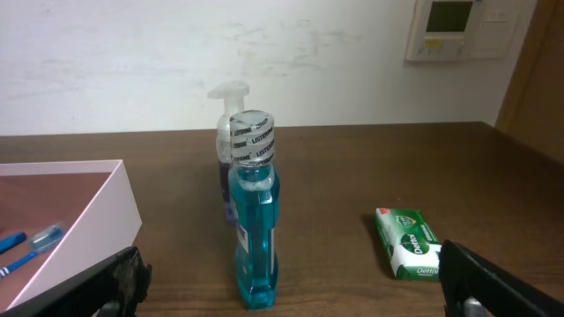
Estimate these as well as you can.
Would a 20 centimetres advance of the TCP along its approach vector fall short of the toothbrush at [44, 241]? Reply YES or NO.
NO

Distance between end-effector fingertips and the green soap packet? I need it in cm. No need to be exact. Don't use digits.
twenty-four centimetres

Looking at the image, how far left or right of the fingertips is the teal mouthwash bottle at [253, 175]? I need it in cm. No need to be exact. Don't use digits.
two centimetres left

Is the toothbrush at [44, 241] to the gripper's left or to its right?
left

